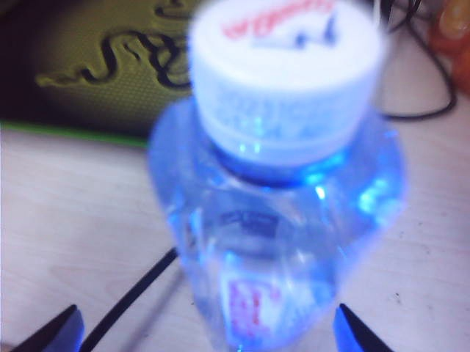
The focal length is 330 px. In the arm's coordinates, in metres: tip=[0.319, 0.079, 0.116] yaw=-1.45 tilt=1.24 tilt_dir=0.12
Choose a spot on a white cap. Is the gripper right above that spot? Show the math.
White cap: at (284, 70)
Going straight down, the gripper lands at: (208, 304)
Error right in the picture ≈ 0.014 m
Error up in the picture ≈ 0.008 m
Picture right, in the arm's axes = (cos(yaw), sin(yaw)) = (cos(-1.45), sin(-1.45)) = (0.121, -0.993)
Picture up, in the arm's axes = (-sin(yaw), cos(yaw)) = (0.993, 0.121)
Move = error right · picture right + error up · picture up = 0.014 · (0.121, -0.993) + 0.008 · (0.993, 0.121) = (0.010, -0.013) m
New position = tip + move = (0.319, 0.079) + (0.010, -0.013) = (0.329, 0.066) m
Length of the move = √(0.010² + (-0.013)²) = 0.016 m
Lined up (within 0.02 m)? 0.016 < 0.02, so yes
